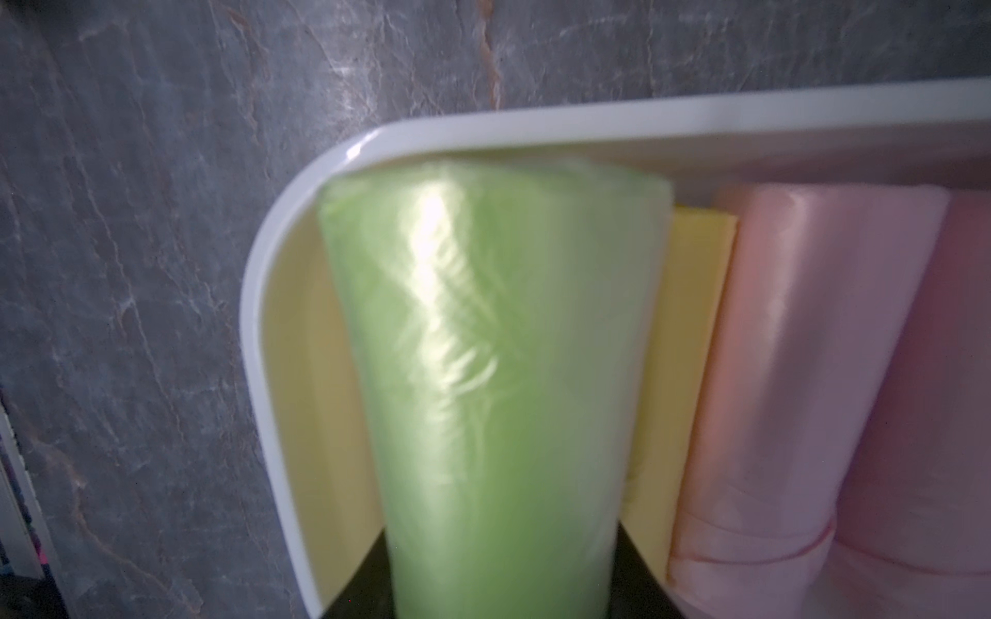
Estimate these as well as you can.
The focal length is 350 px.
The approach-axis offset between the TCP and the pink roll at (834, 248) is 1.4 cm.
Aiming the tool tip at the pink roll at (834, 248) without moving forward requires 7.6 cm to the right and 6.3 cm up.
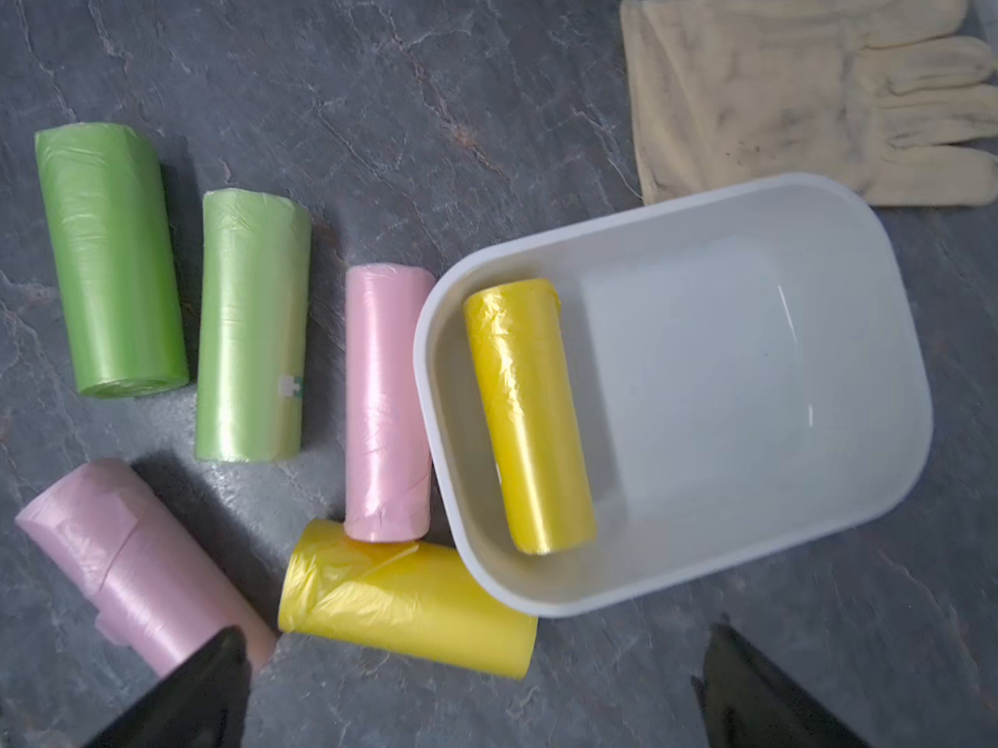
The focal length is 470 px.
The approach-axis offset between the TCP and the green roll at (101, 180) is 18.4 cm.
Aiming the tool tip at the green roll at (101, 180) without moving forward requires 18.3 cm to the left and 7.2 cm up.
